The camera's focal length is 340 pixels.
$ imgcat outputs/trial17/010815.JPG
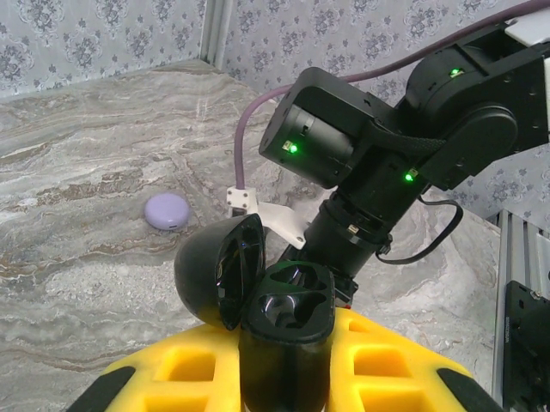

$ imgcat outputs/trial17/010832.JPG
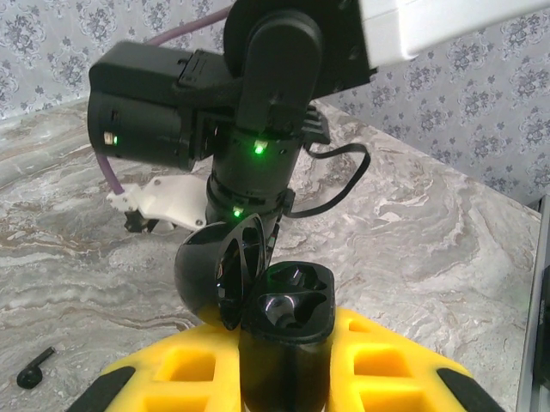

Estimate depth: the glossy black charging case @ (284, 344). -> Depth: 64 millimetres.
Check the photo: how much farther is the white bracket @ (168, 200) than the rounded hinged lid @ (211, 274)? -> It's 209 millimetres deeper.
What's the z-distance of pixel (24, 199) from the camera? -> 387 millimetres.
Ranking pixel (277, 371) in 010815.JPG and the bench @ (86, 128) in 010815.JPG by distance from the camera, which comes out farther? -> The bench @ (86, 128) in 010815.JPG is farther.
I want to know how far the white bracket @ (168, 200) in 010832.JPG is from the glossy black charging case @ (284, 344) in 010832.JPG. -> 231 millimetres or so.
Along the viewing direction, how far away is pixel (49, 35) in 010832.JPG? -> The camera is 497 millimetres from pixel (49, 35) in 010832.JPG.
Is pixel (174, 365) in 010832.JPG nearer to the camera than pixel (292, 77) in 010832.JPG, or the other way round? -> Pixel (174, 365) in 010832.JPG, by the look of it.
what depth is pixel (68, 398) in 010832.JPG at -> I'd say 260 millimetres.
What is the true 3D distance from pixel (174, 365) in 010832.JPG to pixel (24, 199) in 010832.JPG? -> Just about 425 millimetres.
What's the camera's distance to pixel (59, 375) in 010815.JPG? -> It's about 255 millimetres away.
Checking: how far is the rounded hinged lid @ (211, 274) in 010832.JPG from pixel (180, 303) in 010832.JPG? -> About 295 millimetres apart.
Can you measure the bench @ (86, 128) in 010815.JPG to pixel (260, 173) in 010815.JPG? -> About 255 millimetres, straight-line.
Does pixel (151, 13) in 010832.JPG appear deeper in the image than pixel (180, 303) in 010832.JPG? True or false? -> True
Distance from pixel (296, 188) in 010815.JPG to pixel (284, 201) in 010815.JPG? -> roughly 42 millimetres
